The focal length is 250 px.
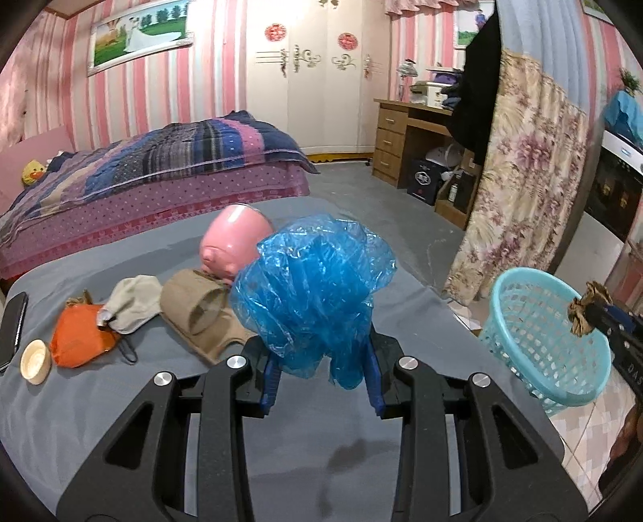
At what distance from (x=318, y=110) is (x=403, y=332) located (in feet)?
8.12

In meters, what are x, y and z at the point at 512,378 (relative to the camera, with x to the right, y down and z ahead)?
(0.189, 0.122, 0.168)

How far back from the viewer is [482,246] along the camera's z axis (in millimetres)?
696

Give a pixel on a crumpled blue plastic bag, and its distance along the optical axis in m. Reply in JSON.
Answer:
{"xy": [314, 289], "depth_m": 0.080}

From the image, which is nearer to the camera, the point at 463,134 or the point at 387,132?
the point at 463,134

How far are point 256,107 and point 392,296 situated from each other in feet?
7.47

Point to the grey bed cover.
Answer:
(101, 402)

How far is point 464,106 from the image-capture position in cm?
104.9

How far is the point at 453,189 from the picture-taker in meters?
1.51

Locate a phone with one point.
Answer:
(12, 329)

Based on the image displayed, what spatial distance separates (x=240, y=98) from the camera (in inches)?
88.96

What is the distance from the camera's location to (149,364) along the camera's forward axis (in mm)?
175

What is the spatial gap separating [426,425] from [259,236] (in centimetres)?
24.4

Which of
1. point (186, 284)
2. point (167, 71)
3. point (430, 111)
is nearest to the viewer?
point (186, 284)

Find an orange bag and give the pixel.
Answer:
(76, 333)

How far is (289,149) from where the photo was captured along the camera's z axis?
96.9cm

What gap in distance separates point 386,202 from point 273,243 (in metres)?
1.75

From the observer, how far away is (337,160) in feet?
8.40

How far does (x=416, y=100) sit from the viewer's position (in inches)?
71.66

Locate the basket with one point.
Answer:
(539, 337)

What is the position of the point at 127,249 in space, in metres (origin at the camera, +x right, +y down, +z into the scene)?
(-0.297, -0.008, 0.296)

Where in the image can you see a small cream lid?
(35, 361)
